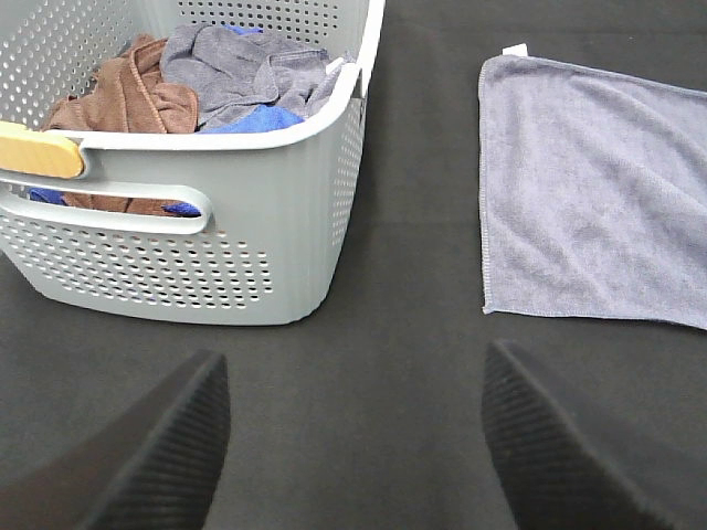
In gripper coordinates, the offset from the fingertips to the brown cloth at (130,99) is 7.1 in to the left, 0.8 in up and 14.7 in forward.
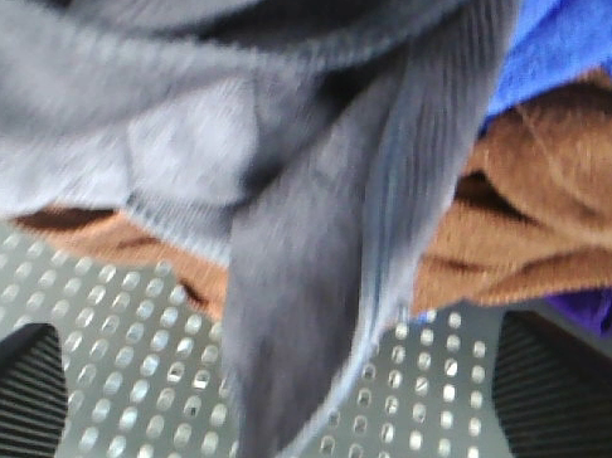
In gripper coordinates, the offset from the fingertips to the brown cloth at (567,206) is 3.3 in to the right, 0.3 in up and 2.5 in forward.
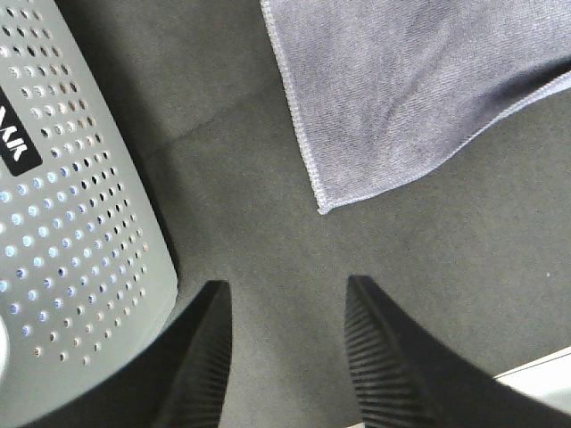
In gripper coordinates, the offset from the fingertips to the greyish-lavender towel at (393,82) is 2.7 in to the right, 1.6 in up and 6.5 in forward.
